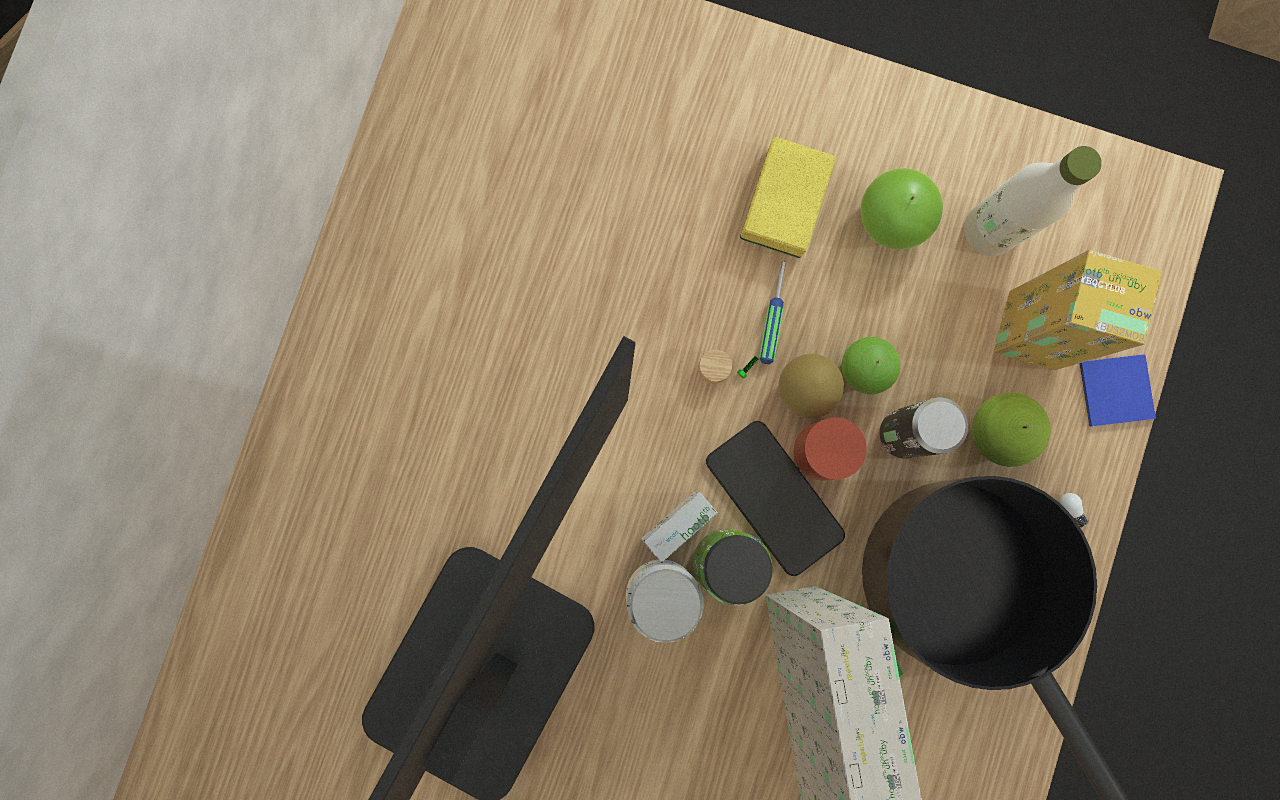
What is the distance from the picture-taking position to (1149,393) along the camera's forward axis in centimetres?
114.3

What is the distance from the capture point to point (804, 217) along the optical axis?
44.14 inches

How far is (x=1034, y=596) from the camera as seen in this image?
1123mm

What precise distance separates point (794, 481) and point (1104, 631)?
3.742ft

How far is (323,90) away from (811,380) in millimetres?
551

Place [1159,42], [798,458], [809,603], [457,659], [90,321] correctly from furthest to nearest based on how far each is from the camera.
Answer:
[1159,42] → [798,458] → [809,603] → [90,321] → [457,659]

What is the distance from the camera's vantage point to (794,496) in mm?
1123

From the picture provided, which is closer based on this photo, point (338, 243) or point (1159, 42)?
point (338, 243)

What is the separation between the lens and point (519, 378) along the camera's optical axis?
44.70 inches

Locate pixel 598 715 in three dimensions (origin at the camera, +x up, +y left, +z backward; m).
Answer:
(-0.325, 0.043, -1.106)

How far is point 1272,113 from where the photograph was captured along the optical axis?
2.06 meters

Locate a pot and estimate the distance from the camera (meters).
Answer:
(989, 592), 1.123 meters

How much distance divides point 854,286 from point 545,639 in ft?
1.62

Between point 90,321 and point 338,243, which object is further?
point 338,243

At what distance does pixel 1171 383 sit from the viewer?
2012mm

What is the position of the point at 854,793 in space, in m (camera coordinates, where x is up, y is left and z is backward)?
(-0.297, -0.162, -0.811)

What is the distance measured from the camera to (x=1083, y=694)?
1957mm

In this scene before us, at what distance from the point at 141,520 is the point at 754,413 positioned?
0.60 meters

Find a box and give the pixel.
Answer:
(679, 526)
